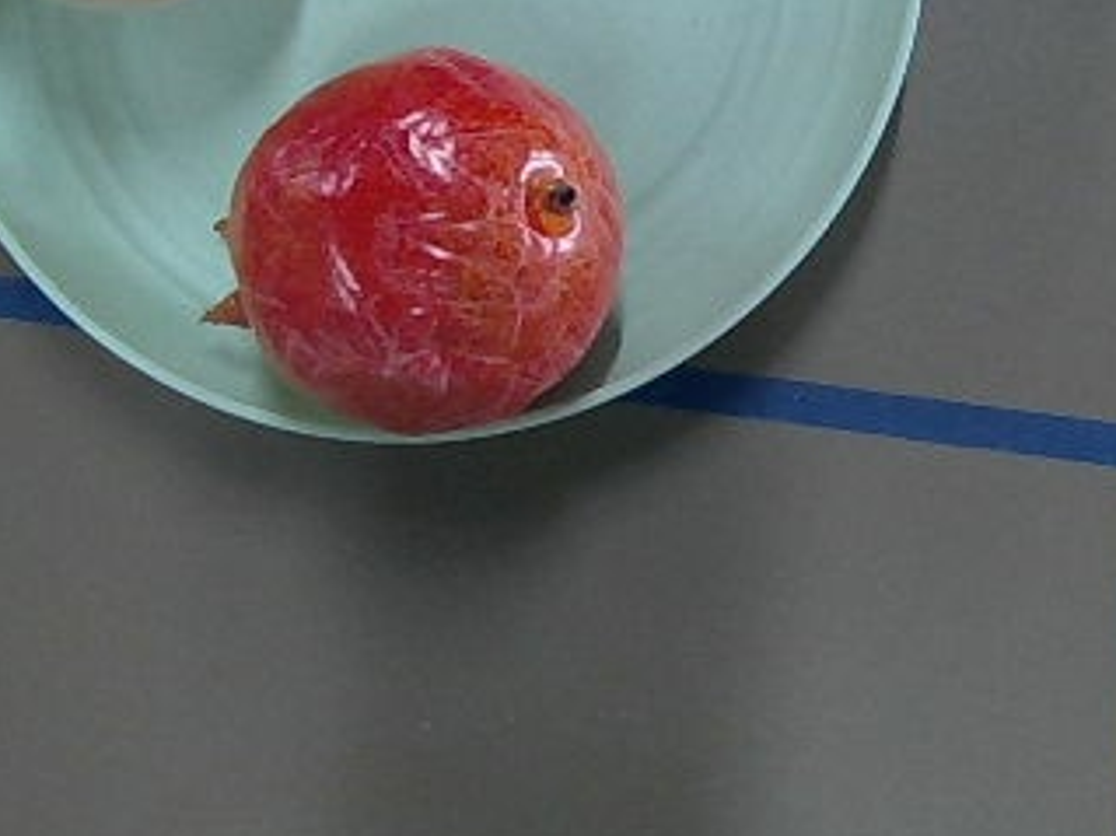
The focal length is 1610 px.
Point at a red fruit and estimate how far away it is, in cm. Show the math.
Location: (428, 218)
Edges: (253, 153), (600, 327)
Span in pixels = √((600 − 253)² + (327 − 153)²) = 388 px
True span ≈ 7.7 cm
Distance from the camera = focal length × true span ÷ span in pixels = 1610 × 7.7 ÷ 388 = 32.0 cm
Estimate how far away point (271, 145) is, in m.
0.32
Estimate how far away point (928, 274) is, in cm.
38.6
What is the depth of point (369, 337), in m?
0.31
